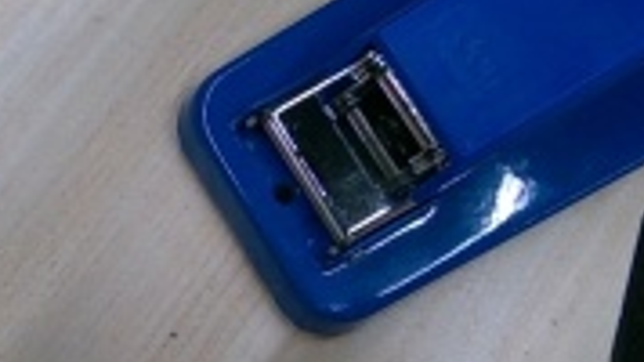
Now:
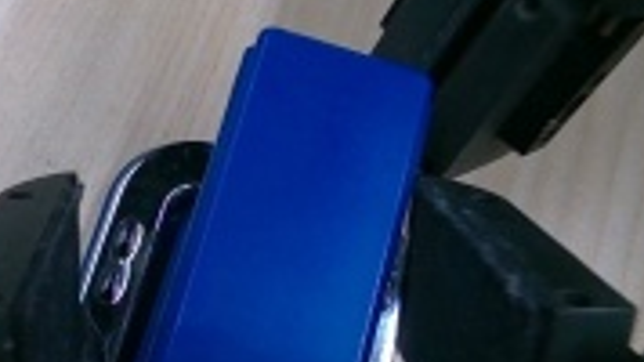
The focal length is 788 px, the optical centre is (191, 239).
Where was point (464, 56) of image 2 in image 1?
moved
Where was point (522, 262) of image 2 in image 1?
on the gripper
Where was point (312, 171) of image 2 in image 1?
moved
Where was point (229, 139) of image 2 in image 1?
moved
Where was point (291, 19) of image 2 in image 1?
out of view
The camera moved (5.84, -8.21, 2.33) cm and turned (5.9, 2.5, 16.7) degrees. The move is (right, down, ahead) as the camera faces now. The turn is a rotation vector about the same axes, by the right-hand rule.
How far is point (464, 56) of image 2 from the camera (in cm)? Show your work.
Match in image 1: it moved, so can't triangulate
Depth by eye ≈ 10.8 cm
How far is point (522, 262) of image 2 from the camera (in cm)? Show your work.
Match in image 1: it moves with the camera, so can't triangulate
Depth by eye ≈ 7.5 cm
